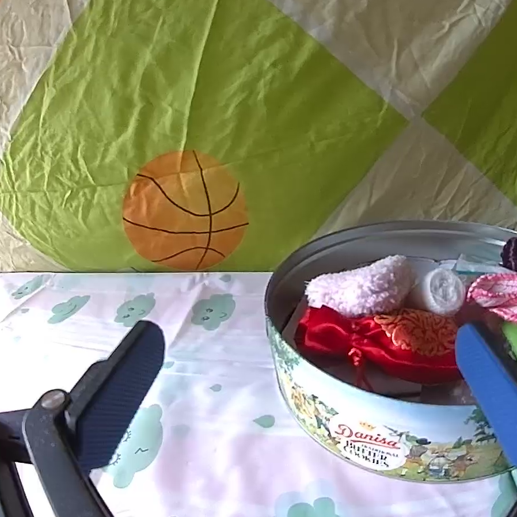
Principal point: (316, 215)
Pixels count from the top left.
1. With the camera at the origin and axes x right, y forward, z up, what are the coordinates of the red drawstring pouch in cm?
[3.9, 18.7, -6.9]
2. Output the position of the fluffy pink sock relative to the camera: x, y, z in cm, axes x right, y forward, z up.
[3.3, 21.3, -4.0]
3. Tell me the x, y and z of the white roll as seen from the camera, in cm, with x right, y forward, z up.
[8.8, 21.6, -4.4]
